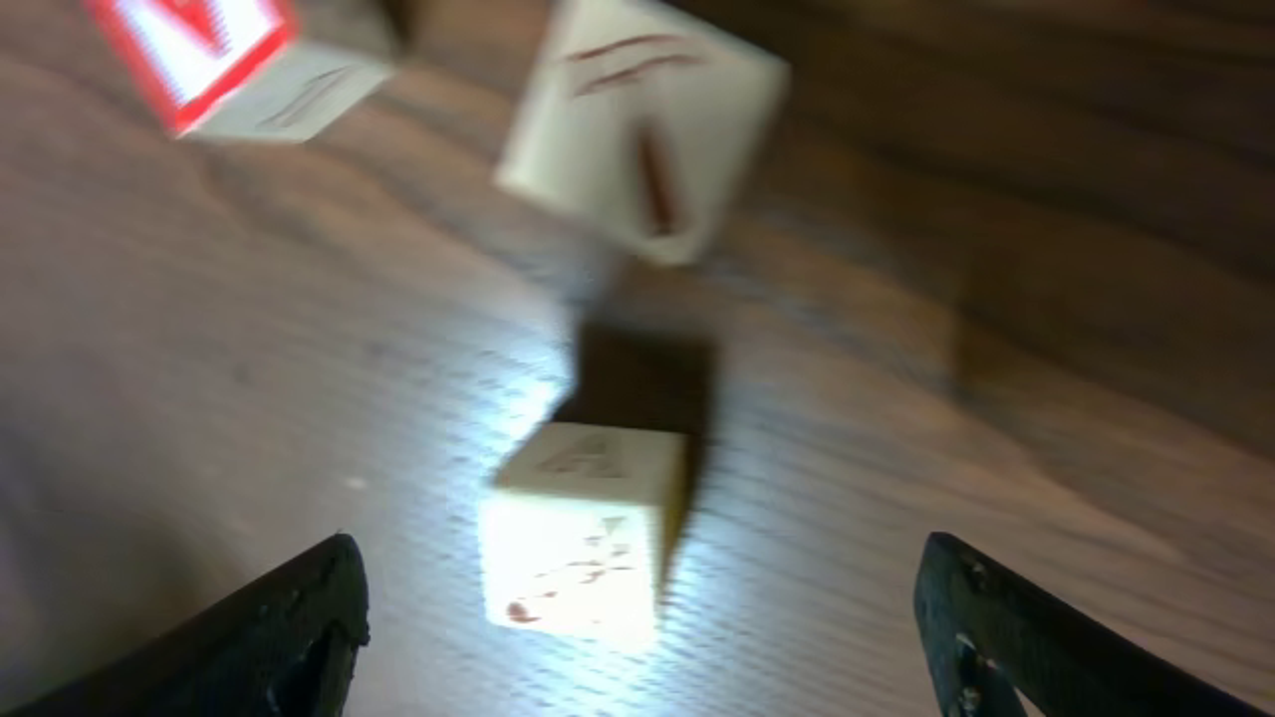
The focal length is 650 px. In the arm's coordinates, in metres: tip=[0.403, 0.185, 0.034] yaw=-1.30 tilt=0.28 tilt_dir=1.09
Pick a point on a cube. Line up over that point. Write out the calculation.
Cube: at (582, 506)
Spot straight below the gripper: (648, 541)
Gap right in the picture: about -0.012 m
Gap up in the picture: about 0.005 m
Picture right, in the arm's axes = (cos(yaw), sin(yaw)) = (cos(-1.30), sin(-1.30)) = (0.267, -0.964)
Picture up, in the arm's axes = (-sin(yaw), cos(yaw)) = (0.964, 0.267)
Move = gap right * picture right + gap up * picture up = -0.012 * (0.267, -0.964) + 0.005 * (0.964, 0.267) = (0.002, 0.013) m
Target = tip + move = (0.403, 0.185) + (0.002, 0.013) = (0.405, 0.198) m
Length of the move = sqrt(0.002^2 + 0.013^2) = 0.013 m
Lined up to begin with (within 0.02 m)? 0.013 < 0.02, so yes
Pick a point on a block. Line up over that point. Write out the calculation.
Block: at (652, 90)
Spot straight below the gripper: (648, 541)
Gap right in the picture: about 0.000 m
Gap up in the picture: about 0.071 m
Picture right, in the arm's axes = (cos(yaw), sin(yaw)) = (cos(-1.30), sin(-1.30)) = (0.267, -0.964)
Picture up, in the arm's axes = (-sin(yaw), cos(yaw)) = (0.964, 0.267)
Move = gap right * picture right + gap up * picture up = 0.000 * (0.267, -0.964) + 0.071 * (0.964, 0.267) = (0.068, 0.019) m
Target = tip + move = (0.403, 0.185) + (0.068, 0.019) = (0.471, 0.204) m
Length of the move = sqrt(0.068^2 + 0.019^2) = 0.071 m
Lined up to begin with (within 0.02 m)? 0.071 >= 0.02, so no
